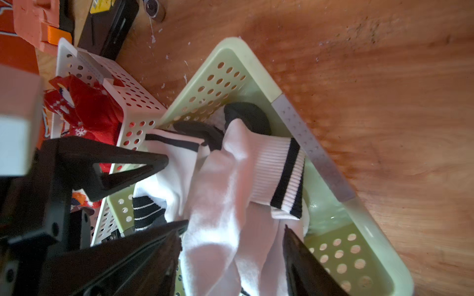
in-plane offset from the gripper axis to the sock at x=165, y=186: 6.9 centimeters left and 2.4 centimeters down.
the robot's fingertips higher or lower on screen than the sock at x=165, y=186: Lower.
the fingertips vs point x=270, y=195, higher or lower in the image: Lower.
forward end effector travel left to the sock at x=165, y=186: 7.1 centimeters.
